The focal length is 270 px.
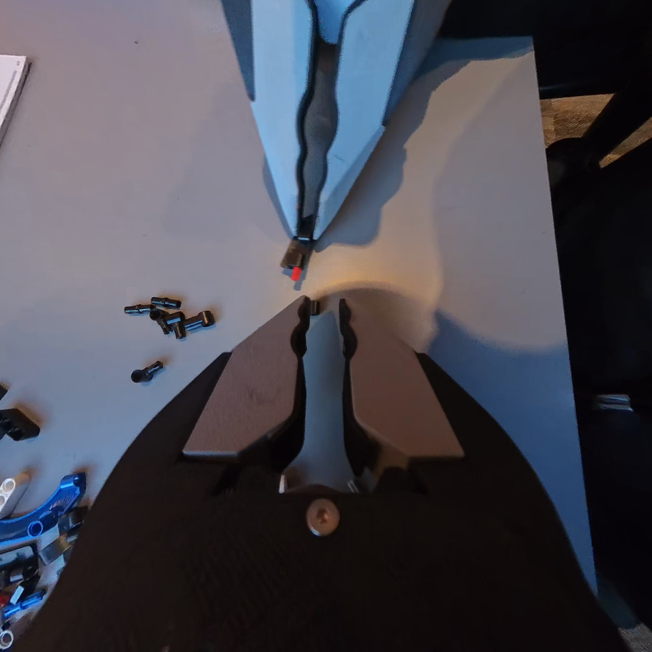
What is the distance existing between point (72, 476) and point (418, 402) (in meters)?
0.19

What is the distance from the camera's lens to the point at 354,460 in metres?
0.08

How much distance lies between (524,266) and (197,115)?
0.24 m

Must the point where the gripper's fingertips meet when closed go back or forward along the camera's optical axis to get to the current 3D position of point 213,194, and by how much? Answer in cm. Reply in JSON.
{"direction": "forward", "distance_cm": 3.0}

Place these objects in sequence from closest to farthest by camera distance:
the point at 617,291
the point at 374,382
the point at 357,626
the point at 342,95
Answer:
the point at 357,626 → the point at 374,382 → the point at 342,95 → the point at 617,291

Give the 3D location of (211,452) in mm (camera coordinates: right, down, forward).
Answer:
(-27, 30, 64)

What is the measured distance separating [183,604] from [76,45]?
1.116ft

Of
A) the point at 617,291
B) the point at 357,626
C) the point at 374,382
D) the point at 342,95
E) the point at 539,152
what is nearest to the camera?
the point at 357,626

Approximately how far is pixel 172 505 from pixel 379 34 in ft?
0.56

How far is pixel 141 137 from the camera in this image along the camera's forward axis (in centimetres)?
19.0

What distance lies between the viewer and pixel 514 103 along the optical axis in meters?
0.19

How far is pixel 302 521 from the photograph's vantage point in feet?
0.16

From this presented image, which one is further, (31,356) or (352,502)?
(31,356)

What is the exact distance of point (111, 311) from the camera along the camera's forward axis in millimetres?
169

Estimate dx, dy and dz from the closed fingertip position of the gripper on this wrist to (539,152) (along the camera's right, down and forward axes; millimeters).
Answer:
(143, -101, 30)

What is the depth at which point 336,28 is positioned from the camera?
12.8 centimetres

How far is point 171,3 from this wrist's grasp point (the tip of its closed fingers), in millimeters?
265

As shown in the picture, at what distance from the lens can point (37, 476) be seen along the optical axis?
0.15 meters

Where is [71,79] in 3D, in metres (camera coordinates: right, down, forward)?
(-0.185, -0.178, 0.198)

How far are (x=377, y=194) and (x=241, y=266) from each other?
10.1 centimetres

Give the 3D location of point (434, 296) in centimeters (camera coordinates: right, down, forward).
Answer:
(6.7, -1.8, 16.8)

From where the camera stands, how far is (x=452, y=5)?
181 mm

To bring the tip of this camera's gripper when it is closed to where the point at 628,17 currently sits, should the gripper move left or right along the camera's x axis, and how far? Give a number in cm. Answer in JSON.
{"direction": "right", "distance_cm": 20.7}

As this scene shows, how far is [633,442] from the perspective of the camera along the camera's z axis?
0.14 m

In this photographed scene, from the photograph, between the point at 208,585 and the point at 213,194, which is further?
the point at 213,194

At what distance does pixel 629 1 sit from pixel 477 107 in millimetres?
112

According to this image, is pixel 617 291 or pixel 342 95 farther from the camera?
pixel 617 291
